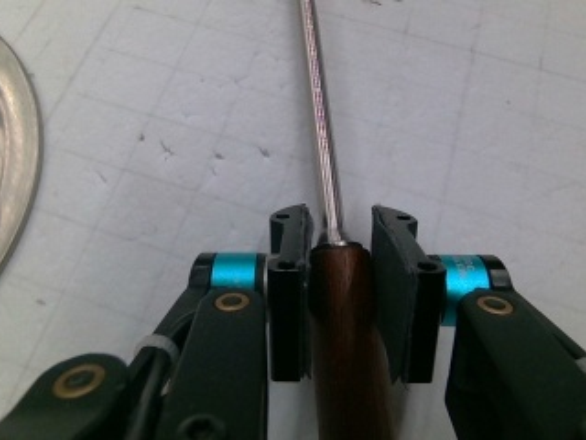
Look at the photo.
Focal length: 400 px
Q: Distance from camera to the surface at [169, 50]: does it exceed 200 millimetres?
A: No
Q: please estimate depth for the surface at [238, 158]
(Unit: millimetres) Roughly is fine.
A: 123
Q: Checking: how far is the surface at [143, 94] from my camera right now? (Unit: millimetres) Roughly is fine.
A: 131
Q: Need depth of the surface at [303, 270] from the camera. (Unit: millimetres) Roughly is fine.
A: 71
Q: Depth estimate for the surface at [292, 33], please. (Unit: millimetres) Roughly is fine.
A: 138
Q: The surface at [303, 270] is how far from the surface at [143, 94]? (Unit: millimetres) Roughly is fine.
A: 92
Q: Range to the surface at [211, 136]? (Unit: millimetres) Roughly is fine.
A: 126
